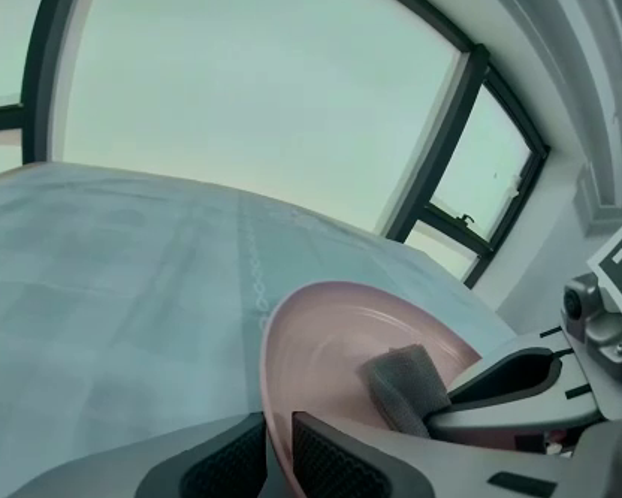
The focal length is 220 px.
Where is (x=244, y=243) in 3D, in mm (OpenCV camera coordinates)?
(-91, -10, 306)

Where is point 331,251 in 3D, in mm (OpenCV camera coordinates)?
(36, 5, 411)

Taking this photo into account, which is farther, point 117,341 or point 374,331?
point 374,331

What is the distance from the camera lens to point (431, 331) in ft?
0.72

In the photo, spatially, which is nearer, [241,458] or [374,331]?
[241,458]

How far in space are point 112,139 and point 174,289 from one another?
958 mm

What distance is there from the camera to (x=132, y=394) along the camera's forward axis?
0.08 m

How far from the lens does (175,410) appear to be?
0.271ft

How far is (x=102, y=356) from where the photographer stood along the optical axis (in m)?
0.09

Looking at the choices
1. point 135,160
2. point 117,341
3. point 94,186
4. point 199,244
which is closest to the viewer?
point 117,341

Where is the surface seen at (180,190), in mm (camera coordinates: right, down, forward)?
(-274, -136, 441)

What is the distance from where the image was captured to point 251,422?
0.08 metres

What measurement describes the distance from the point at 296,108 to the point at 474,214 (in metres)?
1.14

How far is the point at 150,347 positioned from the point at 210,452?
0.09 metres

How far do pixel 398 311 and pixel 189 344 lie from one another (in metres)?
0.20

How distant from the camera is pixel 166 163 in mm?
787

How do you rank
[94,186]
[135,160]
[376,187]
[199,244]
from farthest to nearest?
[376,187], [135,160], [94,186], [199,244]

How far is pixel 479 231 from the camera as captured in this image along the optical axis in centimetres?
132.7

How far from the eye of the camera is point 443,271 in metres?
0.71

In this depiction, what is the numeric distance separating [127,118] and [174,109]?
0.19m

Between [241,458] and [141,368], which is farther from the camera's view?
[141,368]

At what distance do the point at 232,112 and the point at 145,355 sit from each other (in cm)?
92.0

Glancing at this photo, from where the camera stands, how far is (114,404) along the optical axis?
0.07 m
